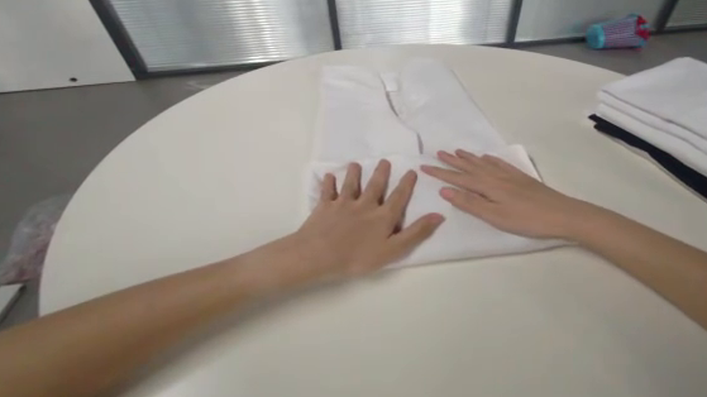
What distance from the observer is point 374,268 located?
349mm

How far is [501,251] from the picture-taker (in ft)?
1.15

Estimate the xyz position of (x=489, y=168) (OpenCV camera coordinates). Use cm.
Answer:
(14.6, -4.0, 42.7)

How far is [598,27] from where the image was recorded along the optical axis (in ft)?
6.57

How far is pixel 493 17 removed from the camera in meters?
2.45

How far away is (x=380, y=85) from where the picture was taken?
1.943 ft

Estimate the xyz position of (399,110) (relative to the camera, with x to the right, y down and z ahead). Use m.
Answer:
(0.064, -0.158, 0.545)

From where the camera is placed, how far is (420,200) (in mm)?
405

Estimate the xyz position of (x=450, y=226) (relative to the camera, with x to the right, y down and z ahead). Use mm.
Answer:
(86, 31, 372)

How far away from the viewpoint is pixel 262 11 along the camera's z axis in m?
4.84

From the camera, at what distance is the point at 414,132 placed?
1.633 ft

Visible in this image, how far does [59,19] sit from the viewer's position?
72.89 inches
